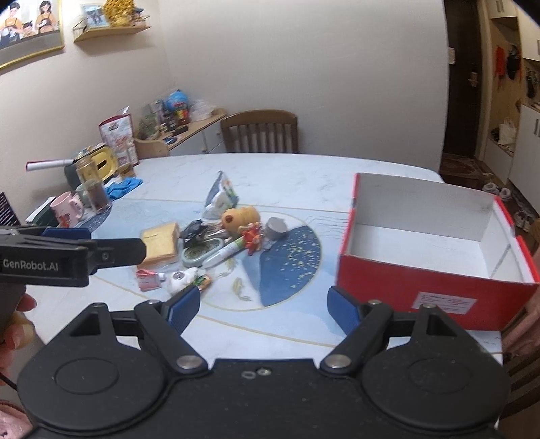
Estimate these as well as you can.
In terms of distance to the camera, which is greater: pixel (300,83) or the pink mug at (68,209)?
Answer: Pixel (300,83)
I'd like the distance from the camera to pixel (409,250).
Answer: Approximately 382 millimetres
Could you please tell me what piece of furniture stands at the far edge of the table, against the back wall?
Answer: A wooden chair
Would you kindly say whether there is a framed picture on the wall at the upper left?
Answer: Yes, there is.
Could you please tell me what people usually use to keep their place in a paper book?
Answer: A bookmark
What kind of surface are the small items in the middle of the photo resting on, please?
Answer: A light-coloured tabletop
